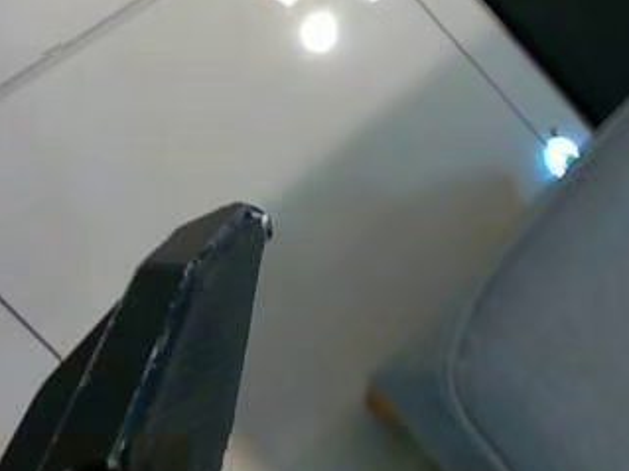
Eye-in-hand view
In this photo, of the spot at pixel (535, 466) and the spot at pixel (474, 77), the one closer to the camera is the spot at pixel (535, 466).
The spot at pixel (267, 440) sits 82.0cm from the camera.
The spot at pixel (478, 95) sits 100.4cm from the camera.
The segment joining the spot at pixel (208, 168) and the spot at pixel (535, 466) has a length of 48.1cm.
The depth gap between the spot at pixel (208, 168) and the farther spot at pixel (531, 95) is 17.9cm.
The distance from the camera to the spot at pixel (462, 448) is 54.8cm.
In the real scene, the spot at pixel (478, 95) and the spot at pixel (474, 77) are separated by 2.5cm, point to point.
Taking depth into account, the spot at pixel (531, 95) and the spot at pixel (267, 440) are 54.5cm apart.
